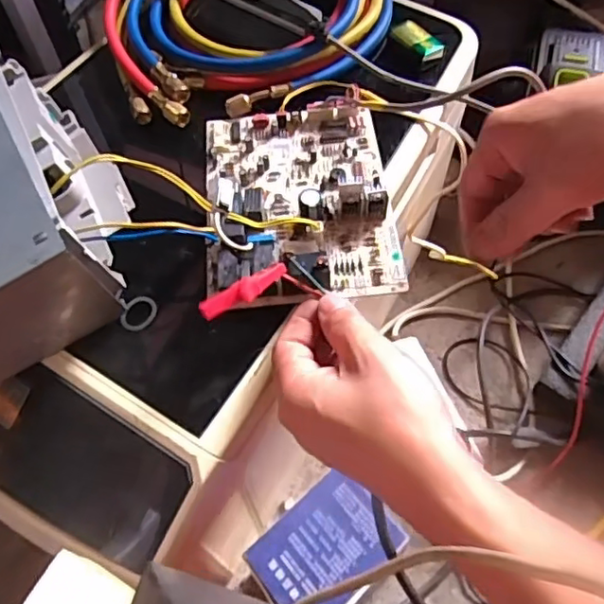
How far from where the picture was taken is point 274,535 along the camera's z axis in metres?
0.531

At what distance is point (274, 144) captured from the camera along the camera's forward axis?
1.447 feet

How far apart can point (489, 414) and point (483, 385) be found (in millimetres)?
32

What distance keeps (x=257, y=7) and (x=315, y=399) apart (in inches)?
13.33

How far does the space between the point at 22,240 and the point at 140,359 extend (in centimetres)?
10.3

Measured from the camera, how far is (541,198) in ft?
0.978

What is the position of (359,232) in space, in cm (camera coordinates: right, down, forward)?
(3.8, -4.8, 40.4)

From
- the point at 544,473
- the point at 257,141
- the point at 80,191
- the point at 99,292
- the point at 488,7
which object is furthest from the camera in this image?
the point at 488,7

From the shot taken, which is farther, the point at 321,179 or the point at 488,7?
the point at 488,7

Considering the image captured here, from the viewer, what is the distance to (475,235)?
0.345 metres

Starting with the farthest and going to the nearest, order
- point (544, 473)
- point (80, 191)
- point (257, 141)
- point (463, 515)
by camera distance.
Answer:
point (544, 473) > point (257, 141) > point (80, 191) > point (463, 515)

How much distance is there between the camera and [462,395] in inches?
26.35

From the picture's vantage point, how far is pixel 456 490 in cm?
27.3

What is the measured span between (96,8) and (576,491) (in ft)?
3.511

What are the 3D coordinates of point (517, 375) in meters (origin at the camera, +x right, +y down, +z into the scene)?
(0.232, 0.076, 0.676)

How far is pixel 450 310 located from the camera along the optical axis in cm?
71.1

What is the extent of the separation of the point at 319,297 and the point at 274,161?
0.422 feet

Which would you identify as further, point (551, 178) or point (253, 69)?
point (253, 69)

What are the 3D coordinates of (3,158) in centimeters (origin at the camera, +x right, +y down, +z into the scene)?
(-16.4, -7.9, 32.2)

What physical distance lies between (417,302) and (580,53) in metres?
0.328

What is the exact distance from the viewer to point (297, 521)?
21.17 inches

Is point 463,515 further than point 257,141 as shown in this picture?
No

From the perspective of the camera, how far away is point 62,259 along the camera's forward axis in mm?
307
